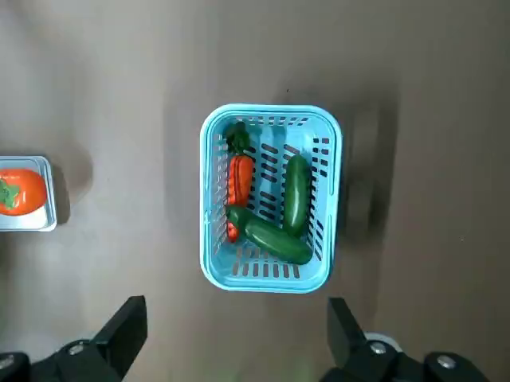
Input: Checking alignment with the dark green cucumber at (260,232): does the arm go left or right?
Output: right
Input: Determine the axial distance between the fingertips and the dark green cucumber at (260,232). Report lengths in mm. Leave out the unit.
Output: 366
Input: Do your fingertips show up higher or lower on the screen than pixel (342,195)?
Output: lower
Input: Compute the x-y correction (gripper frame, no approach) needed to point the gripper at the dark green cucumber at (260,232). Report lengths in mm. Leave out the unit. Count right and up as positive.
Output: 16, -57
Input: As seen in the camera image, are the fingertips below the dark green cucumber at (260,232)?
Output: yes
